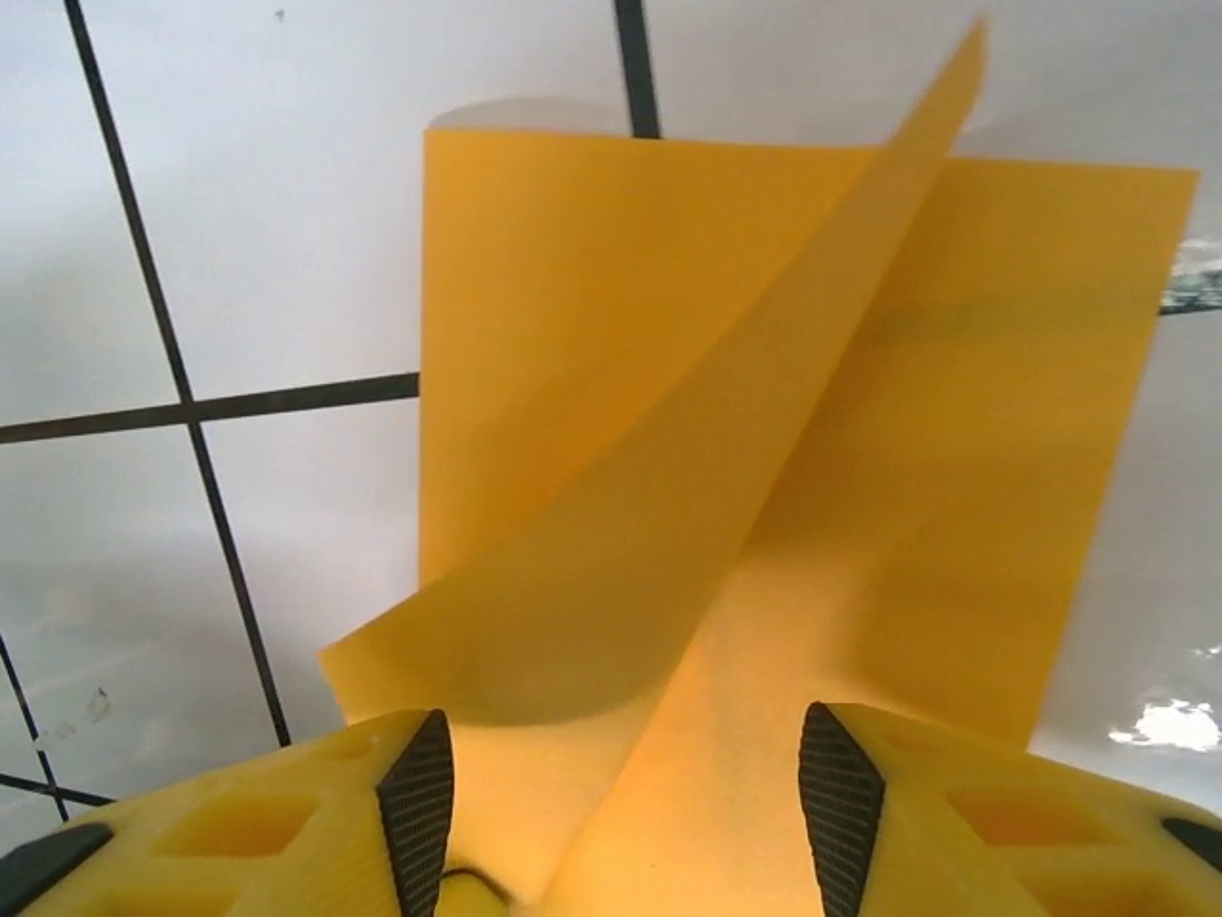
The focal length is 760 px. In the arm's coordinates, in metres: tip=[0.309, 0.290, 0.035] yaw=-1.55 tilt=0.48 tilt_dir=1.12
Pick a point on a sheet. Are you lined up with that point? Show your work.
Sheet: pixel (573, 344)
Going straight down, the gripper lands at: (685, 666)
Gap right in the image: about -0.016 m
Gap up in the image: about 0.047 m
Image right, in the arm's axes = (cos(yaw), sin(yaw)) = (cos(-1.55), sin(-1.55)) = (0.021, -1.000)
Image up, in the arm's axes = (-sin(yaw), cos(yaw)) = (1.000, 0.021)
Move = gap right * image right + gap up * image up = -0.016 * (0.021, -1.000) + 0.047 * (1.000, 0.021) = (0.047, 0.017) m
New position = tip + move = (0.309, 0.290) + (0.047, 0.017) = (0.356, 0.307) m
Distance to move = sqrt(0.047^2 + 0.017^2) = 0.050 m
Lined up (within 0.02 m)? 0.050 >= 0.02, so no
